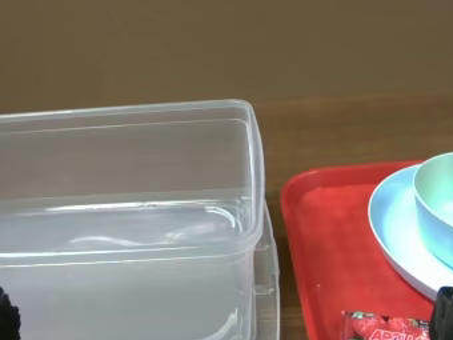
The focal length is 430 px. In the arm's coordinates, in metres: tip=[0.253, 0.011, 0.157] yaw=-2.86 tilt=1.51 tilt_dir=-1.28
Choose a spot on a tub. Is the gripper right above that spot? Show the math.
Tub: pixel (64, 222)
Going straight down, the gripper lands: below the picture
Offset right in the picture ≈ -0.162 m
Offset up in the picture ≈ 0.251 m
Picture right, in the arm's axes = (cos(yaw), sin(yaw)) = (cos(-2.86), sin(-2.86)) = (-0.961, -0.278)
Picture up, in the arm's axes = (-sin(yaw), cos(yaw)) = (0.278, -0.961)
Move = offset right × picture right + offset up × picture up = -0.162 × (-0.961, -0.278) + 0.251 × (0.278, -0.961) = (0.225, -0.196) m
New position = tip + move = (0.253, 0.011) + (0.225, -0.196) = (0.478, -0.185) m
Distance to move = √(0.225² + (-0.196)²) = 0.298 m
Lined up (within 0.02 m)? 0.298 ≥ 0.02, so no
